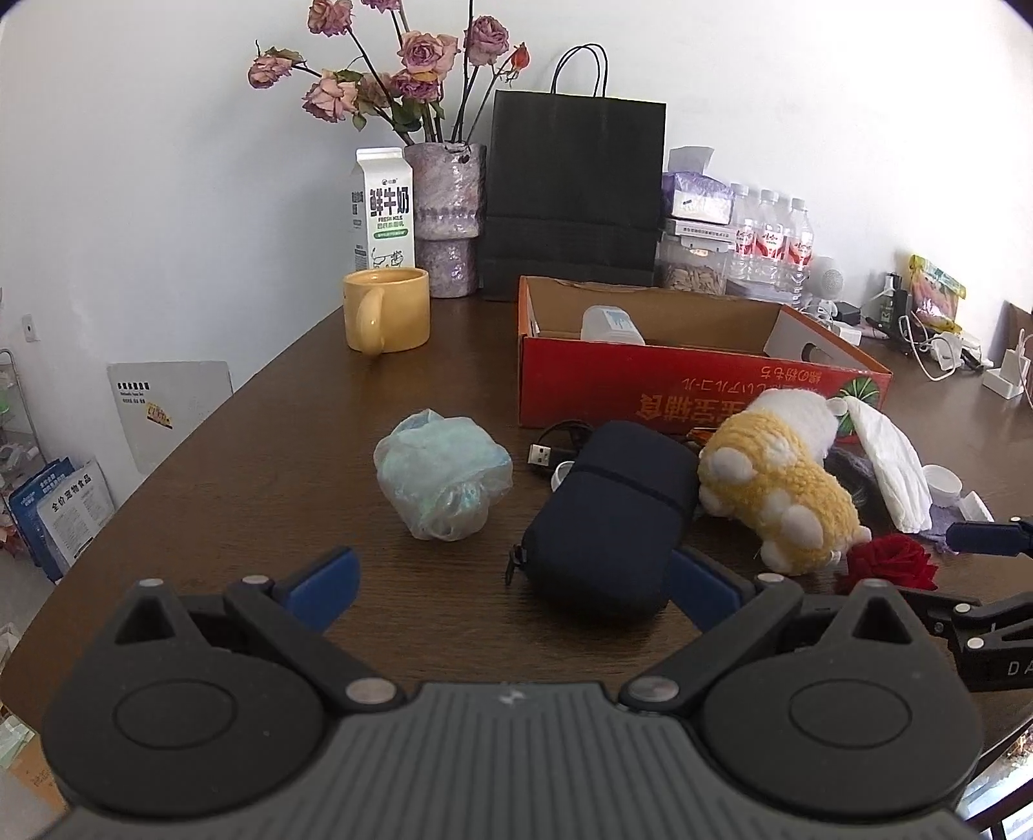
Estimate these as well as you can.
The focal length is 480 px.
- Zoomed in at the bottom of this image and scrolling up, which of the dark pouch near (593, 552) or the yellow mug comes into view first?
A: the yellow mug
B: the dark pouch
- B
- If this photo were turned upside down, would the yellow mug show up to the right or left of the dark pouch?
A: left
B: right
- B
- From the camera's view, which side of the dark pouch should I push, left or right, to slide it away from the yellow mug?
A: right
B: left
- B
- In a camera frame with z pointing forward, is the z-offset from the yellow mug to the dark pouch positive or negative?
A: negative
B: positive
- A
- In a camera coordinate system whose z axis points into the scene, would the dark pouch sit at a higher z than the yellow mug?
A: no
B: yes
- A
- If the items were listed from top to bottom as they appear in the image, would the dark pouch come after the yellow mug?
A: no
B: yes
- B
